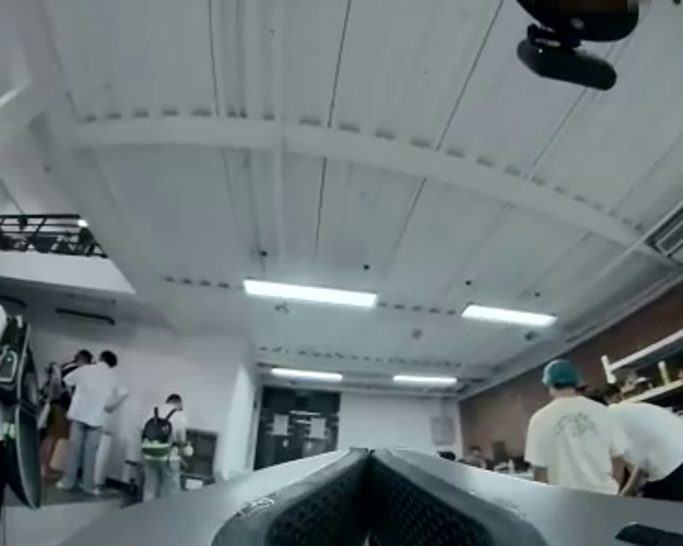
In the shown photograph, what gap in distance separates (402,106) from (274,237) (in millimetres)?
1550

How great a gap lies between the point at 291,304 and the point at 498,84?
303.4 centimetres

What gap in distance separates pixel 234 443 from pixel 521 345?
4888 millimetres

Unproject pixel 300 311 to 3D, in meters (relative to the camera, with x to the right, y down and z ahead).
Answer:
(-0.541, 0.507, 3.671)

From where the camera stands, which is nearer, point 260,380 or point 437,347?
point 437,347

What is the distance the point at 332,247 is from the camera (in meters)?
2.646

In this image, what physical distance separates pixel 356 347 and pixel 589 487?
3832mm

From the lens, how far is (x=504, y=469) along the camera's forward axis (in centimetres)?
349.9

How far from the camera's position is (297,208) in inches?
90.65

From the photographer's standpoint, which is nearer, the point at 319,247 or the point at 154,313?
the point at 319,247

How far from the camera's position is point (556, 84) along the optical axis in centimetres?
128.5

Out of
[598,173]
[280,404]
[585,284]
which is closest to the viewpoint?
[598,173]

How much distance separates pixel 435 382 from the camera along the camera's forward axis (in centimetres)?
485.9

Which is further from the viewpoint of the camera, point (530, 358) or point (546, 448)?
point (530, 358)

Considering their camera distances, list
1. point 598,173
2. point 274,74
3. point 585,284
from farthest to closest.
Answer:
point 585,284, point 598,173, point 274,74

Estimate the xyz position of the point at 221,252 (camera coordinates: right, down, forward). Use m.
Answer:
(-1.217, -0.223, 2.776)

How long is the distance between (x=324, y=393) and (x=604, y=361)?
15.306 feet

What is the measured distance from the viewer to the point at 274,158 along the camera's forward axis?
5.578 ft

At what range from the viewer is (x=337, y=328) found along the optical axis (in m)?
4.008

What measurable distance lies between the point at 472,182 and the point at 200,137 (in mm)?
1769

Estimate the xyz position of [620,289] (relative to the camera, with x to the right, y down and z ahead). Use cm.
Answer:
(357.7, 9.1, 264.5)

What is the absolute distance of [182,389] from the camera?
351.1cm

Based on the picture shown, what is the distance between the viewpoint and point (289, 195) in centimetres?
220.1
